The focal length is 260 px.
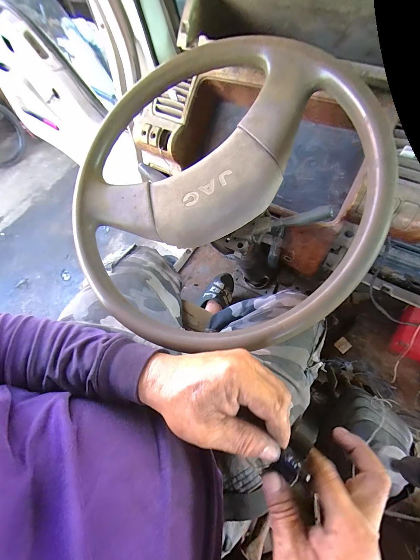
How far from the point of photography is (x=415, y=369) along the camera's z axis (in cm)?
79.3

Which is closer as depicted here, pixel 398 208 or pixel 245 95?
pixel 398 208

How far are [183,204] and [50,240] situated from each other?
1.841 meters

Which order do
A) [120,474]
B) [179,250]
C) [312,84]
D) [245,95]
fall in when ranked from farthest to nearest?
[179,250] → [245,95] → [312,84] → [120,474]

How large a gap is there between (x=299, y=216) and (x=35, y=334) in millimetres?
391

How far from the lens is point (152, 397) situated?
0.773ft

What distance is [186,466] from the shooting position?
23.9 centimetres

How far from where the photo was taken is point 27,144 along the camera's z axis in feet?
6.211

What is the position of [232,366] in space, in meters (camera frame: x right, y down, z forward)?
(0.019, 0.073, 0.215)

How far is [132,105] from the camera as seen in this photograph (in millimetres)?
420

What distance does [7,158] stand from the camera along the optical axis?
1.977m

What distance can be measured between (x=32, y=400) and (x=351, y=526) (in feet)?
0.956

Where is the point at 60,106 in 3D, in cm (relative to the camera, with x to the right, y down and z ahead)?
(-52.6, -61.0, 89.6)

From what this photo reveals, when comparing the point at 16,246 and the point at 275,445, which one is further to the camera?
the point at 16,246

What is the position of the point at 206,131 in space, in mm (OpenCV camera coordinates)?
(-7, -339, 582)

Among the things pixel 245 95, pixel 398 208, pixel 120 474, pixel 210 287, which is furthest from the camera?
pixel 210 287

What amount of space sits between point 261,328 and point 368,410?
0.304m

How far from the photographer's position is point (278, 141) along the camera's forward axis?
0.350m

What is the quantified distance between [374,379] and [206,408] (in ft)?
2.596

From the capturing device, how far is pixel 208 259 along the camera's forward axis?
110.2cm

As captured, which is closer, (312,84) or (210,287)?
(312,84)

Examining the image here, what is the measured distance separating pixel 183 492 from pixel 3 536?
12.7cm

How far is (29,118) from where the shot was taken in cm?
104.0
